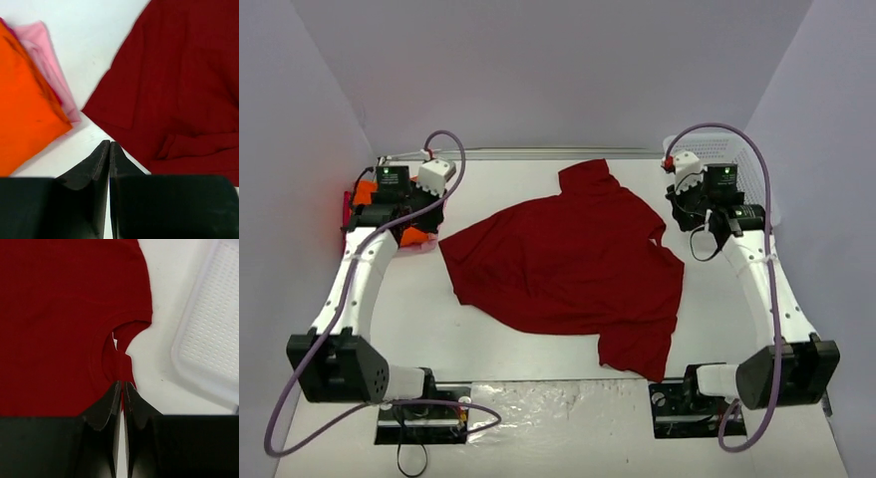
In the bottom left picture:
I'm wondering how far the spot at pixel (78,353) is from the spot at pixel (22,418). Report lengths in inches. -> 13.0
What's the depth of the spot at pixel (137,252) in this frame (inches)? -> 15.0
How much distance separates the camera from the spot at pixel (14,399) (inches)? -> 13.2
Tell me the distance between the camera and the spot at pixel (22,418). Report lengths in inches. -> 1.4
